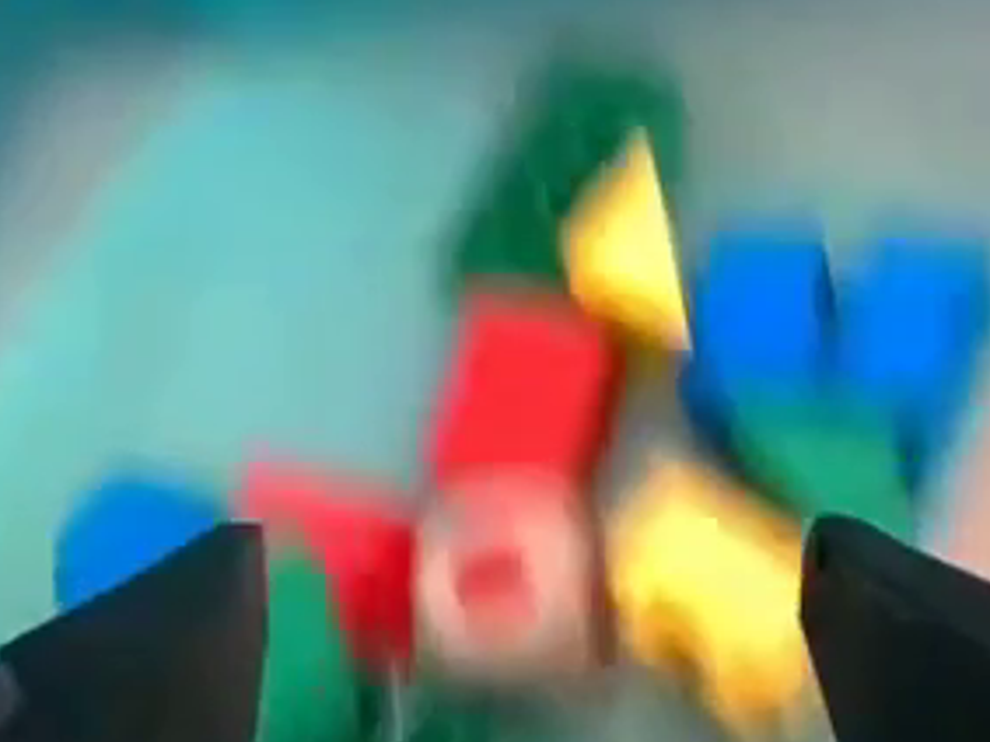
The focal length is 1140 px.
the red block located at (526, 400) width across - 31 mm
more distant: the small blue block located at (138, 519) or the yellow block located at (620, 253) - the small blue block
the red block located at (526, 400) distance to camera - 206 mm
